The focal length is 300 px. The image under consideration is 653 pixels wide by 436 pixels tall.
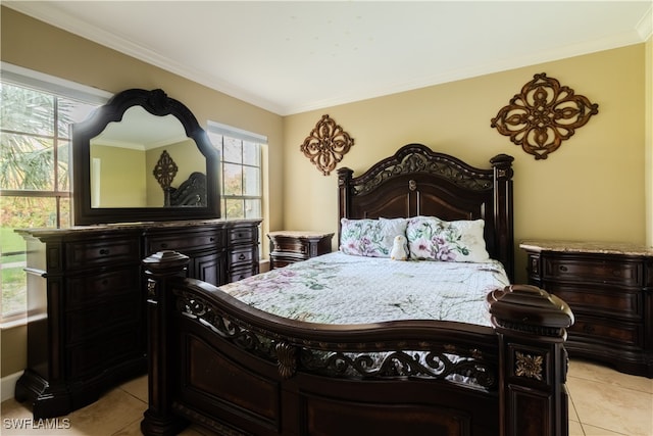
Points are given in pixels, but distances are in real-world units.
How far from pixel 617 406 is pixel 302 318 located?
81.3 inches

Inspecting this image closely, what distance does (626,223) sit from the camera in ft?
8.29

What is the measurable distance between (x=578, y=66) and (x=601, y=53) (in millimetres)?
174

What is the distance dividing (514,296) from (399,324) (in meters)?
0.35

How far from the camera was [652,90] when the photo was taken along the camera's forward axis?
93.5 inches

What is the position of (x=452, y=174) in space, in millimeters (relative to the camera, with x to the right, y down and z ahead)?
(1300, -452, 3084)

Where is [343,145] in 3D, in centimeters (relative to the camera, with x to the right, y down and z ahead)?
(21, -91, 376)

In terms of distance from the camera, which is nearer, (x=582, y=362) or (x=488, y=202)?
(x=582, y=362)

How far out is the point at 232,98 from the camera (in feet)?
11.4

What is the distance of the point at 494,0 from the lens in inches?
79.1

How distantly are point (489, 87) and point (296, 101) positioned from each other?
222 centimetres

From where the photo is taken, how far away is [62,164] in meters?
2.21

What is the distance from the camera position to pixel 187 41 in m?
2.44

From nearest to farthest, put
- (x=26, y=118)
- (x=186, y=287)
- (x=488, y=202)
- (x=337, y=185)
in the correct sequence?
(x=186, y=287) → (x=26, y=118) → (x=488, y=202) → (x=337, y=185)

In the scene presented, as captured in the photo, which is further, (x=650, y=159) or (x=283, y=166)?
(x=283, y=166)

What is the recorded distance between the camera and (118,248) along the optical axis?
2117 millimetres

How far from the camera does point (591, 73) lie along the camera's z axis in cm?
261

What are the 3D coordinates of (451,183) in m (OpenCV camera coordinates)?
(1.27, -0.35, 3.04)

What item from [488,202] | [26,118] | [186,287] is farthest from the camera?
[488,202]

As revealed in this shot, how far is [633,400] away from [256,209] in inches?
149

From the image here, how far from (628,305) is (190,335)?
9.78ft

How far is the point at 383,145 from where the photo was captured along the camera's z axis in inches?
140

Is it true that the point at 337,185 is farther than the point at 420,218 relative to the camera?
Yes
